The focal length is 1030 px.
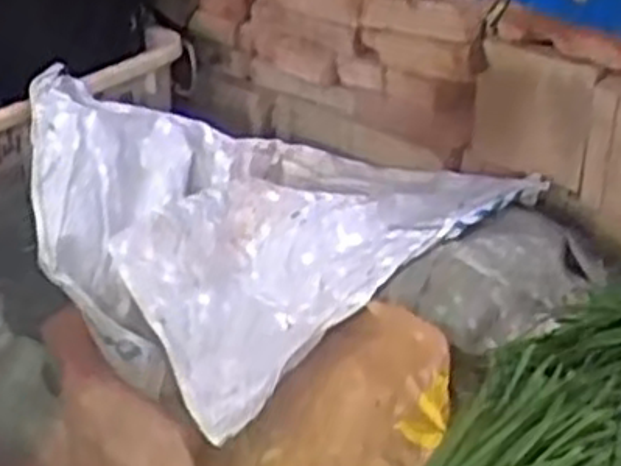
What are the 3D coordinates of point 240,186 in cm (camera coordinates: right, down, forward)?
(-11.1, -7.4, 163.8)

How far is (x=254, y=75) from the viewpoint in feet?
6.623

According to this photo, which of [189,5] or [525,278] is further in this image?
[189,5]

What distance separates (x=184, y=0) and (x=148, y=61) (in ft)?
0.950

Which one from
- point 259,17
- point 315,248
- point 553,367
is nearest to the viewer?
point 553,367

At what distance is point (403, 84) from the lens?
5.647 feet

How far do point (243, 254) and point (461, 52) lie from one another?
1.446 ft

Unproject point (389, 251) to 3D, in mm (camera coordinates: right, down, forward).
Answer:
(110, 26, 1427)

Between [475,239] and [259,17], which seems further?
[259,17]

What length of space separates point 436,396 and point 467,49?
1.942 feet

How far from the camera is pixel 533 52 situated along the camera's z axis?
4.977ft

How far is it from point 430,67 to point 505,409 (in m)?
0.777

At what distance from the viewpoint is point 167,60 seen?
1.898 m

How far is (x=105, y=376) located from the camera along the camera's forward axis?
1.476 meters

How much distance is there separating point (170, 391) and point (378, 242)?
1.178 feet

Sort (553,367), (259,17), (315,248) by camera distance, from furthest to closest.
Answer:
(259,17), (315,248), (553,367)

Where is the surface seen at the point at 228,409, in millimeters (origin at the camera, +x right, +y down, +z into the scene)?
(-108, 230, 1347)

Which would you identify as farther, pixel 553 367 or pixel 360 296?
pixel 360 296

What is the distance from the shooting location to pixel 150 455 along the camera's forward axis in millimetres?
1298

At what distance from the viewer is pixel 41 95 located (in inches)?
65.68

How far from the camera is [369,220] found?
60.40 inches

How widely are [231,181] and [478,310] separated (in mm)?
488

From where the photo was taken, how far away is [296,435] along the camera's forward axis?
1345 mm
